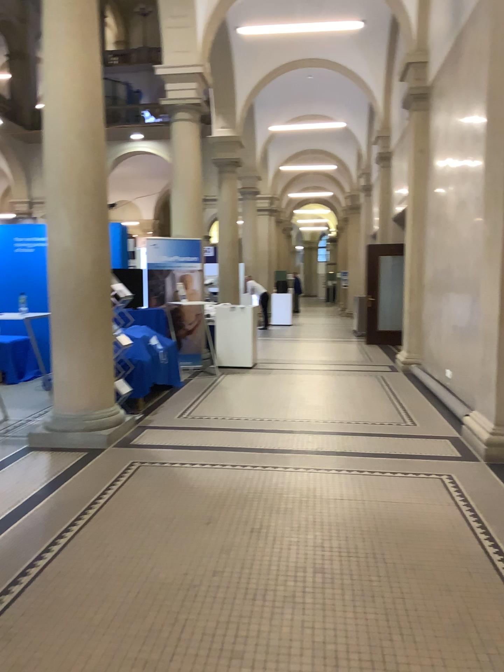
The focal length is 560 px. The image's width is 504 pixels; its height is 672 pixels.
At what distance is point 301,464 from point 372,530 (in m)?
1.15

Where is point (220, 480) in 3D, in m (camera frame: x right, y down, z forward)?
(-0.21, 1.07, 3.92)

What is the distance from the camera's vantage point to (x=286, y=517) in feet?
10.9

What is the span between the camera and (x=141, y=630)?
2.27m

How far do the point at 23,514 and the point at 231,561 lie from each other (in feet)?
4.58

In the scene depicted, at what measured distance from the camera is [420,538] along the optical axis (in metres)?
3.03

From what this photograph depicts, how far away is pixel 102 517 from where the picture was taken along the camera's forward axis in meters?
3.32

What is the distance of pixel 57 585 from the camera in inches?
102

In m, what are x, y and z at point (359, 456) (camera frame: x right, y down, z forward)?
(0.86, 1.01, 4.41)

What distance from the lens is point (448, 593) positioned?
2504mm

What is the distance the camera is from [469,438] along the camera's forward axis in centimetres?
474

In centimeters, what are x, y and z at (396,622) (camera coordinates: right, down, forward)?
(60, 122, 231)

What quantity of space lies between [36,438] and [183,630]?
2.96 m

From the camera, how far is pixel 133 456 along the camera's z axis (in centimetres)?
443

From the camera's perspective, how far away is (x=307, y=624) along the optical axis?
2.31 meters
